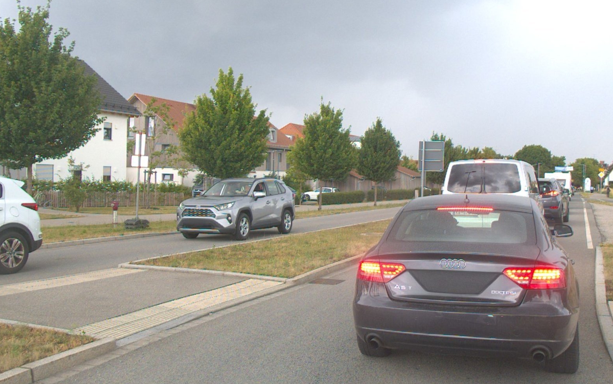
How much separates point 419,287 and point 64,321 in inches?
166

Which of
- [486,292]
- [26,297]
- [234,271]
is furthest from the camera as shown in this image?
[234,271]

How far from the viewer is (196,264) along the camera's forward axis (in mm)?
11197

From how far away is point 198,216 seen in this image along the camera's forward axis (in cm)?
1692

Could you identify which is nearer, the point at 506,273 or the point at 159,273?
the point at 506,273

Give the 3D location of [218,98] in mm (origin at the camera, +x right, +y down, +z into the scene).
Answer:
(-4193, -4243, 30222)

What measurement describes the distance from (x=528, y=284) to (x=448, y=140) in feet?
234

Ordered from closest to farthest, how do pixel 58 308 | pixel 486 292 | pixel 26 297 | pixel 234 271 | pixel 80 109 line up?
pixel 486 292, pixel 58 308, pixel 26 297, pixel 234 271, pixel 80 109

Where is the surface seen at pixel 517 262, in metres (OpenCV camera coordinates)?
(1.51, 0.48, 4.51)

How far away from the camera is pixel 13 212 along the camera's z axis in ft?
35.2

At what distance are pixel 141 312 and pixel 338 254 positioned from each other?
552cm

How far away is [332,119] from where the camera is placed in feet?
137

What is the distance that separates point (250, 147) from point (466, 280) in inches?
1033

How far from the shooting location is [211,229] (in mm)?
16713

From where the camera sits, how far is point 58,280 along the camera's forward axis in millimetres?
9791

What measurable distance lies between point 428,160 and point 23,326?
5829 cm

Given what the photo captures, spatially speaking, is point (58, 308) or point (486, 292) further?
point (58, 308)

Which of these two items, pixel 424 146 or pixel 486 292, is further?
pixel 424 146

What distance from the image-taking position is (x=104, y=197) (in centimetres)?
3831

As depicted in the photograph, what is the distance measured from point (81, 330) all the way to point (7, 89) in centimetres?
1477

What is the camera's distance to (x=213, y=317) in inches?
292

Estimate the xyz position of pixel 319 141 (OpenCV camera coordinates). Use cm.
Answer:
(86, -308, 4090)

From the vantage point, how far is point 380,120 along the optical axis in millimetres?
53310
